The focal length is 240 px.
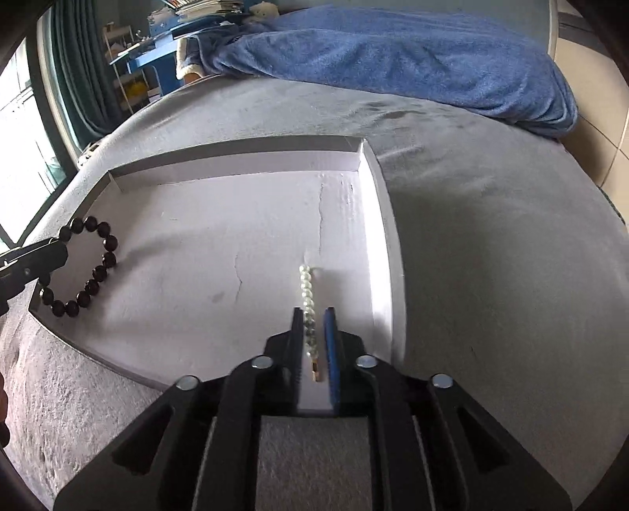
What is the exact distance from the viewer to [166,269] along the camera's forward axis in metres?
0.16

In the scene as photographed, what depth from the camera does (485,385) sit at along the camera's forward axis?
3.94 inches

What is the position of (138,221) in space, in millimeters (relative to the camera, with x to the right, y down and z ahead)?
(-173, -36, 195)

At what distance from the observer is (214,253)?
167 millimetres

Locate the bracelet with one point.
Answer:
(84, 267)

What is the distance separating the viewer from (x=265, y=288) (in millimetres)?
148

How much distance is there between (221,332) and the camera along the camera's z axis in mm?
129

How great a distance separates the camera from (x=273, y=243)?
6.68 inches

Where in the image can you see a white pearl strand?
(307, 291)

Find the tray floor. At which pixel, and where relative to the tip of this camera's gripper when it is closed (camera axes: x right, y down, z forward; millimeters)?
(220,236), offset (-71, -53, 47)

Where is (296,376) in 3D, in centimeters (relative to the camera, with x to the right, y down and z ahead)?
(-0.5, 4.0, 7.5)

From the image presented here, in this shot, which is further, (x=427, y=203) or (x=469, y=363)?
(x=427, y=203)

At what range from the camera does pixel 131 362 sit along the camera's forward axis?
4.50 inches

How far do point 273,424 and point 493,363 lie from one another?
0.13 metres

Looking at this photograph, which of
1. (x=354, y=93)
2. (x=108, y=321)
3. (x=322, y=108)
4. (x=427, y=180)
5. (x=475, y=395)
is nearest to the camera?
(x=475, y=395)

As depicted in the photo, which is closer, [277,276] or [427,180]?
[277,276]

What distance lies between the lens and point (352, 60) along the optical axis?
0.52 meters

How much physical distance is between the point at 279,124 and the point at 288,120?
2.2cm

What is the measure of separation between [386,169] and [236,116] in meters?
0.30

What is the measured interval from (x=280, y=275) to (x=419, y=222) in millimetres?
120
